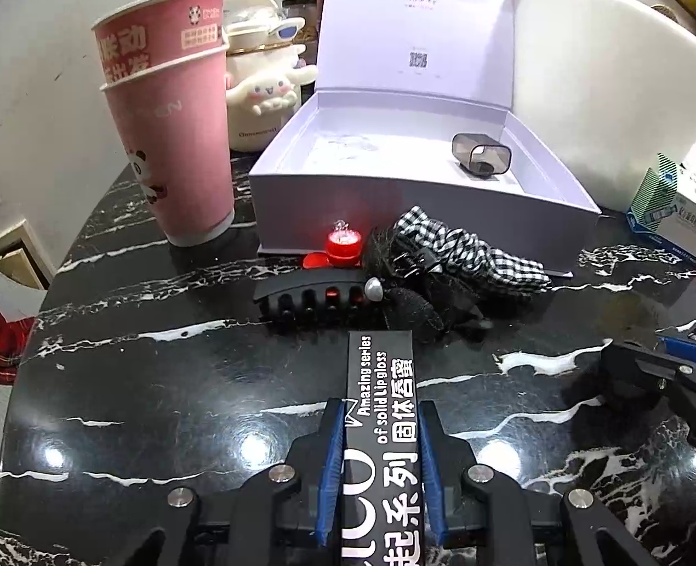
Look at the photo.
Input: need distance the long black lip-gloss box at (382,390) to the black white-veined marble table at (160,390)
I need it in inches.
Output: around 4.7 inches
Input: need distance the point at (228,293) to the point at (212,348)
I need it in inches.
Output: around 1.6 inches
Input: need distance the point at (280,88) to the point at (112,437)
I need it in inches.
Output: around 12.2 inches
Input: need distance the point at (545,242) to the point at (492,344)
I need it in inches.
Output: around 3.2 inches
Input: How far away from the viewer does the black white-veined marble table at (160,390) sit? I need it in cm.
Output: around 15.0 centimetres
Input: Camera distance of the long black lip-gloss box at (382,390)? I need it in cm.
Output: around 11.2 centimetres
